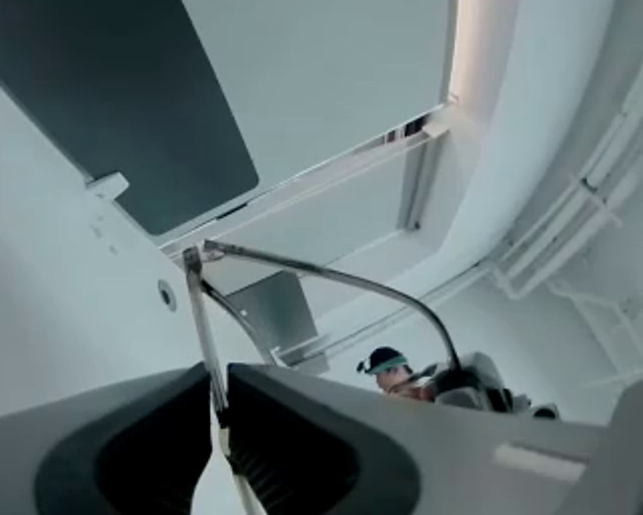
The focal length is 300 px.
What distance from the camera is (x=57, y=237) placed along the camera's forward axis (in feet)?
0.834

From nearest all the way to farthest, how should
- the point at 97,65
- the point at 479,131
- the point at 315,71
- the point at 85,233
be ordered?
1. the point at 97,65
2. the point at 85,233
3. the point at 315,71
4. the point at 479,131

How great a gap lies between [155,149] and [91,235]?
16.0cm

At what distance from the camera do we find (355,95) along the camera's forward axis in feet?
2.502

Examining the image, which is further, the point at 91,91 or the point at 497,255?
the point at 497,255

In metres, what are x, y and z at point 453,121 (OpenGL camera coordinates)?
(0.511, 0.483, -1.080)

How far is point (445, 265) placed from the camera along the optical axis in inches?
84.16

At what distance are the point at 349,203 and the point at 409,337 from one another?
182.5 centimetres

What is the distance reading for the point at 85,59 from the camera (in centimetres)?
23.3

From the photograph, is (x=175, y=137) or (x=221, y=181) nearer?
(x=175, y=137)

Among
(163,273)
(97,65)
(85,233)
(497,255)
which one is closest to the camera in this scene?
(97,65)

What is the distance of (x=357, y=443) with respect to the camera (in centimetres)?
6.3

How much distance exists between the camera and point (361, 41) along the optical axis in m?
0.637

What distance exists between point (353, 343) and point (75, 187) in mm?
2613

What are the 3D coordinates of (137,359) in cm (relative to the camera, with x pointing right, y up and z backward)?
(-22.8, -14.1, -33.4)

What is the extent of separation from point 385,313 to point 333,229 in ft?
4.581

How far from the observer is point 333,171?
1092 millimetres

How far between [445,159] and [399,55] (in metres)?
0.612

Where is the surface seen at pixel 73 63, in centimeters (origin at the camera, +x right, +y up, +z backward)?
(-27.5, 23.0, -22.7)

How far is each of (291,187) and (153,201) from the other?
0.666 meters

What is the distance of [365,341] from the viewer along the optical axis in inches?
106.73

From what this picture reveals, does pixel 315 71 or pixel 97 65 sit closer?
pixel 97 65

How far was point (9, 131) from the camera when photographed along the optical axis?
0.661 ft
